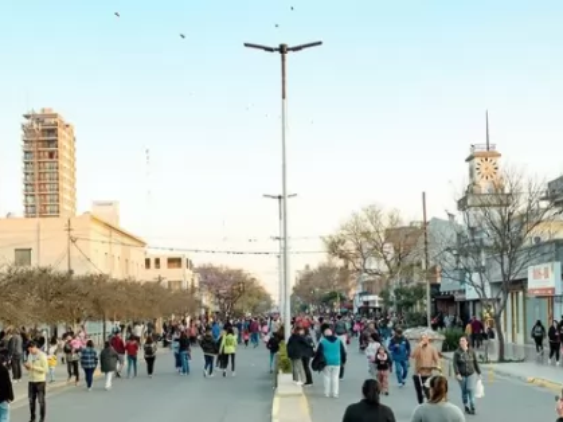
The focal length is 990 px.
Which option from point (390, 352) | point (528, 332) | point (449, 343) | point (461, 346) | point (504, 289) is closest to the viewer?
point (461, 346)

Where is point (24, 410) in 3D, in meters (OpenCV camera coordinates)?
(-5.88, 4.57, 22.79)

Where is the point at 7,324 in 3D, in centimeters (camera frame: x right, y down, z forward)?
(-1039, 430, 3771)

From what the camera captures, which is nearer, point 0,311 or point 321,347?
point 321,347

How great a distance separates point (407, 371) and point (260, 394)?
17.7 feet

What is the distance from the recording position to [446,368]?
32787 millimetres

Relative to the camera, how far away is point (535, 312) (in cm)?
4910

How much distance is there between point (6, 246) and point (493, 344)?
40.2m

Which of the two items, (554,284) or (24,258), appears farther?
(24,258)

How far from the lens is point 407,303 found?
2890 inches

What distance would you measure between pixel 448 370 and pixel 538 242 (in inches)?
602

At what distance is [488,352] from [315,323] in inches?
907

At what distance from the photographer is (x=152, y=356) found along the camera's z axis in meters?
33.4

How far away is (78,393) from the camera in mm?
27324

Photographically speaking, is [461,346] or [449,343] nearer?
[461,346]

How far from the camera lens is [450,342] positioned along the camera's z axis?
42.7 meters

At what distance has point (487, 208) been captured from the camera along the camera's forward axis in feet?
126

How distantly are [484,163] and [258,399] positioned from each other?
45.5 meters

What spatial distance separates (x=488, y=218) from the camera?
120 ft

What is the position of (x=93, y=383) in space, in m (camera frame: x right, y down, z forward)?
(-5.79, 5.31, 30.59)

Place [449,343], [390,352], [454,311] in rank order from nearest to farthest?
[390,352] < [449,343] < [454,311]

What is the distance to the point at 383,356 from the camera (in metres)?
22.5

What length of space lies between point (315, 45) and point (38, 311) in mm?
21362
